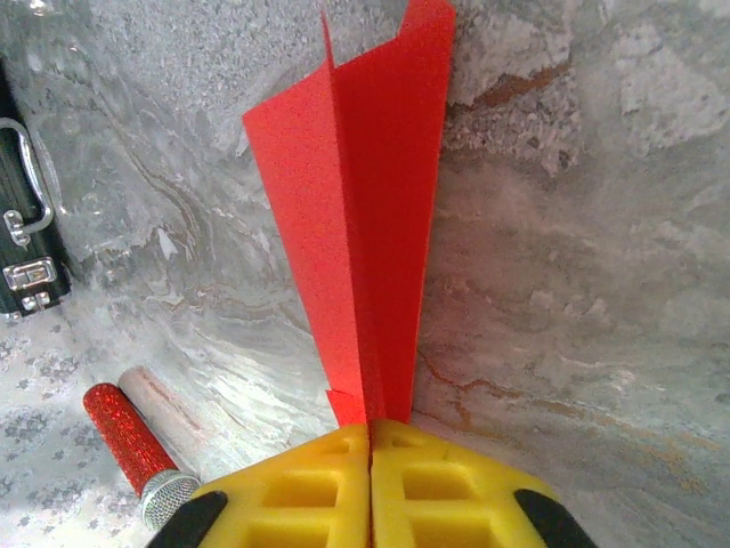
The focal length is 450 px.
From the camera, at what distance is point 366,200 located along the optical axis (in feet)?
0.35

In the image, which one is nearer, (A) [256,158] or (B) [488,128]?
(B) [488,128]

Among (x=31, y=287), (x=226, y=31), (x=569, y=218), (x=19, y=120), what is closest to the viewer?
(x=569, y=218)

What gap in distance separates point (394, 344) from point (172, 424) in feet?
1.17

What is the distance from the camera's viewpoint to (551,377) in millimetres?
104

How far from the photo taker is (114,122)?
0.784 ft

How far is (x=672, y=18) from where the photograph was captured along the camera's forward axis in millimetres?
66

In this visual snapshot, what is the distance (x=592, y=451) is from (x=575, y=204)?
5.9 cm

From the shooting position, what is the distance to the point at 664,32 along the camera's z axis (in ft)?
0.22

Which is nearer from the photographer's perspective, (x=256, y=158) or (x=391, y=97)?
(x=391, y=97)

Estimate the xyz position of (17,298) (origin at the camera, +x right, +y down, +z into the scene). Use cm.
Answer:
(-34.9, 2.4, 44.1)

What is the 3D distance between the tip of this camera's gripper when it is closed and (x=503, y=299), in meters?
0.04

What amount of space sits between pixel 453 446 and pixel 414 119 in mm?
66

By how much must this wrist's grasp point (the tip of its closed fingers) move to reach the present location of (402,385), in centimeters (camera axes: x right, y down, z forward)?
(0.8, -0.6, 2.7)

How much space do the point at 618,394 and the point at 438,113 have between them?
0.07 meters

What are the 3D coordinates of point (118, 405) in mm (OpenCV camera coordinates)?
(-274, 145, 487)

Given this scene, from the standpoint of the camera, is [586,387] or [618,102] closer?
[618,102]

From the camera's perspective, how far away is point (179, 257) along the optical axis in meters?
0.24

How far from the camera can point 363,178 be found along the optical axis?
4.15 inches

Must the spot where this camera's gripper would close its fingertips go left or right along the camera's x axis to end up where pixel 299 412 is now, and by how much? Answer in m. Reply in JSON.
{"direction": "left", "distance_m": 0.032}

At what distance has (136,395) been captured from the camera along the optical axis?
18.74 inches

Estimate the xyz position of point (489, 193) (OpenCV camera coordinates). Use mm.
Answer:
(27, -18, 98)

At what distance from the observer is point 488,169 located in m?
0.10

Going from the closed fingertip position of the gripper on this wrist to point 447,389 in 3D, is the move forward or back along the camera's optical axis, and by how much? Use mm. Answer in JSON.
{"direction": "forward", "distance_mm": 37}

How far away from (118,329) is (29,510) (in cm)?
40.2

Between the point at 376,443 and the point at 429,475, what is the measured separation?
1.1 centimetres

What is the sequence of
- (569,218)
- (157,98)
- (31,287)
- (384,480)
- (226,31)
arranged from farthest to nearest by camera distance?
1. (31,287)
2. (157,98)
3. (226,31)
4. (569,218)
5. (384,480)
